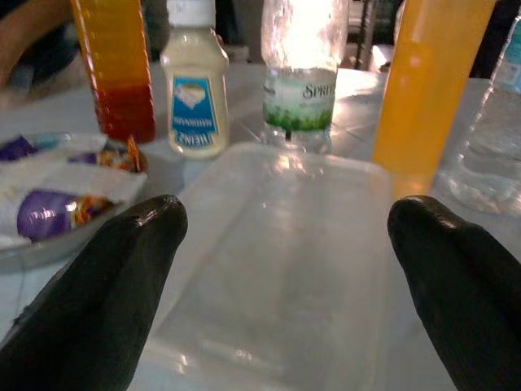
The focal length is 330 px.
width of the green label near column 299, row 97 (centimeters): 5.8
